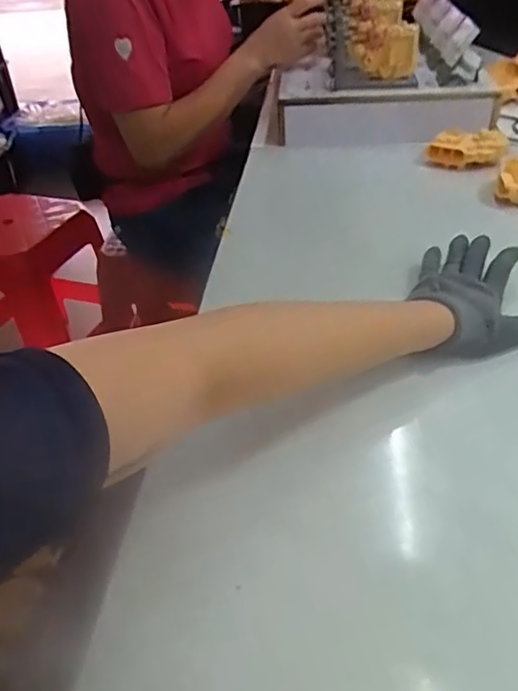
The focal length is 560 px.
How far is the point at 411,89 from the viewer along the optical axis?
0.838 m

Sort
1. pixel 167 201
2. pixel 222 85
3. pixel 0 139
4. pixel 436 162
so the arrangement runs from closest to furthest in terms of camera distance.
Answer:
1. pixel 436 162
2. pixel 222 85
3. pixel 167 201
4. pixel 0 139

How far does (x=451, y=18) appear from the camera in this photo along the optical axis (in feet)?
2.733

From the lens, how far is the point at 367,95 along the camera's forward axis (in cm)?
83.0

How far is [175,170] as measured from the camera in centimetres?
102.7

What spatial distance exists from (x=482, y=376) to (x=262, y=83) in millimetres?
693

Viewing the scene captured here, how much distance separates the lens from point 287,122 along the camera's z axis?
2.752 ft

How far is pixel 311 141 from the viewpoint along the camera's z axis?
0.856 m

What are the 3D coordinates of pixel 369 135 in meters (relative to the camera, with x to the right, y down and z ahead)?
(0.168, -0.318, 0.851)

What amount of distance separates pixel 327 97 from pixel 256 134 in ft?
0.455

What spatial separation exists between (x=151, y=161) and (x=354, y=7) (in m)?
0.428

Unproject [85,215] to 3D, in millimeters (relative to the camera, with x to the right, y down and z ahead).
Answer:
(-426, -317, 1383)

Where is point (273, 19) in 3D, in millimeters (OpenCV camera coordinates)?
(22, -501, 866)

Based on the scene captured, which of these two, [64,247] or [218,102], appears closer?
[218,102]

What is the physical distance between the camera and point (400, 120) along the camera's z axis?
32.59 inches

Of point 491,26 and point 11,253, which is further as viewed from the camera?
point 491,26

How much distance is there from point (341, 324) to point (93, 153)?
0.914 meters

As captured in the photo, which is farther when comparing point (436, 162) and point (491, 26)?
point (491, 26)

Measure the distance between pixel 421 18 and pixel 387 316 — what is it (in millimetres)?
785

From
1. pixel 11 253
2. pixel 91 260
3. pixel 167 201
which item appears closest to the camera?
pixel 167 201

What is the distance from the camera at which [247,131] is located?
99.4 centimetres

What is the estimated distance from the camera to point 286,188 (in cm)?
90.0

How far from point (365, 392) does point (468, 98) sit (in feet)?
1.873
